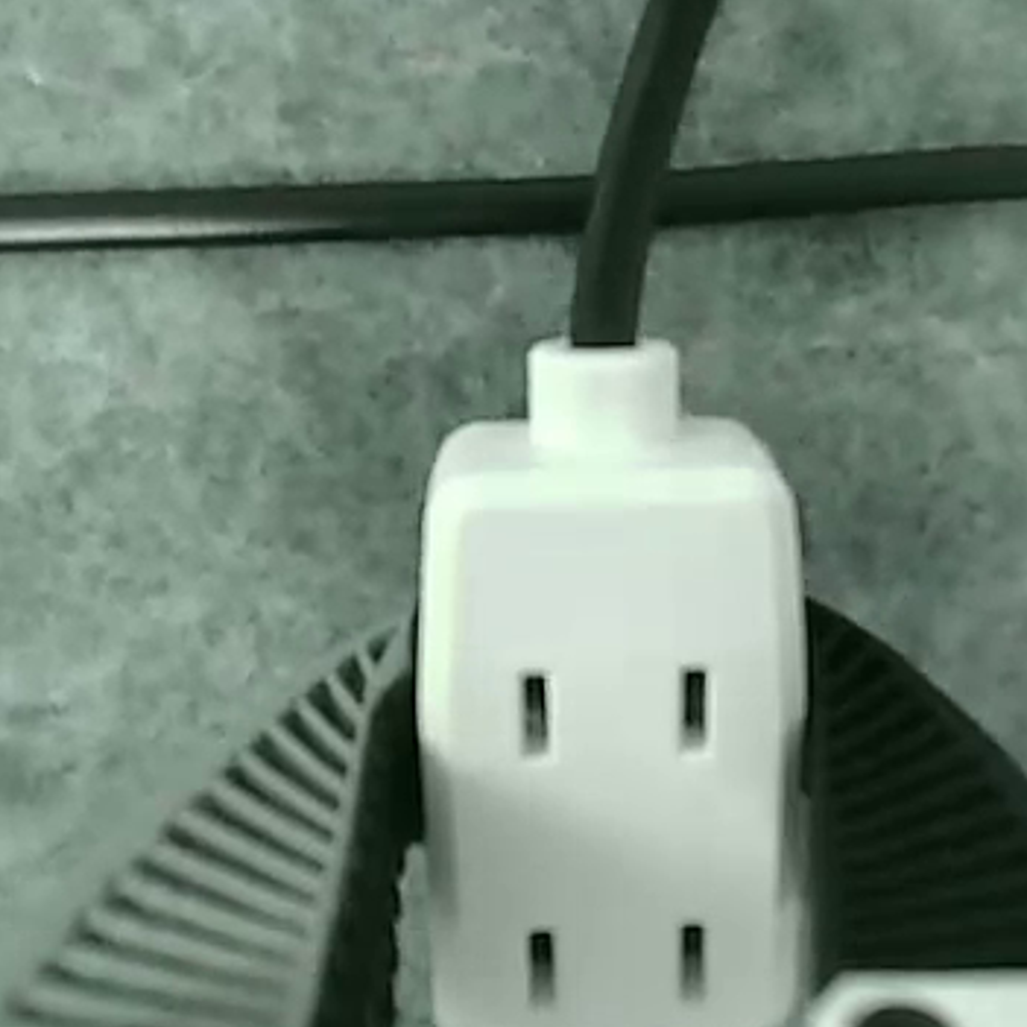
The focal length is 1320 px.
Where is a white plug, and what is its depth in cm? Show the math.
Pixel: (612, 598)
Opposite edges: (416, 697), (803, 697)
Apparent size = 803 − 416 = 387 px
True size ≈ 3.0 cm
Depth = focal length × true size ÷ apparent size = 1320 × 3.0 ÷ 387 = 10.2 cm
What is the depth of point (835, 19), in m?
0.129
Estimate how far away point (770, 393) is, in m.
0.132
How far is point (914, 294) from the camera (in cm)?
13.3
